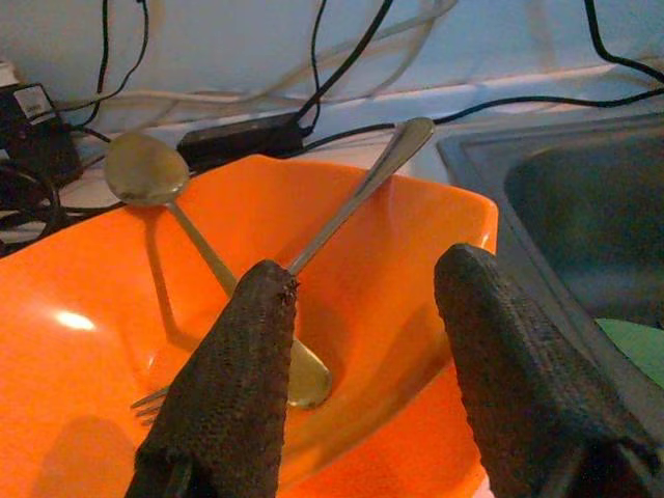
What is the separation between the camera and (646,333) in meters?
0.398

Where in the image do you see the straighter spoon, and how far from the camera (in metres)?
[359,196], 0.209 metres

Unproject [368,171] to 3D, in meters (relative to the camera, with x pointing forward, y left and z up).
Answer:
(0.216, -0.017, 0.041)

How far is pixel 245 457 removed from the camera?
0.201 feet

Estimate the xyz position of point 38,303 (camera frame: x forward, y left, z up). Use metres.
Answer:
(0.189, 0.133, -0.023)

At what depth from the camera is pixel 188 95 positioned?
47.3cm

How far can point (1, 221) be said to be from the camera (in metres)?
0.385

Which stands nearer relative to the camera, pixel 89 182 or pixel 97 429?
pixel 97 429

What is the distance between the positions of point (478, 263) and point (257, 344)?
48 mm

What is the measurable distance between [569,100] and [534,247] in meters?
0.267

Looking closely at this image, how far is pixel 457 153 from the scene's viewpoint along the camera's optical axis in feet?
1.292

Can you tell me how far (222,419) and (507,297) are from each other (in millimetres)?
52

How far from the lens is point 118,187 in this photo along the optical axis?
225 mm

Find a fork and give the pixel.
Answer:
[150,398]

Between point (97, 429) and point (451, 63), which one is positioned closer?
point (97, 429)

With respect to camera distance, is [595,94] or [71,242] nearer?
[71,242]

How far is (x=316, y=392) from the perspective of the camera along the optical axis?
0.170 m

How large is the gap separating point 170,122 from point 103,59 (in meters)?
0.092

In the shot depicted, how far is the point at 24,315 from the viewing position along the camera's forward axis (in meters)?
0.183
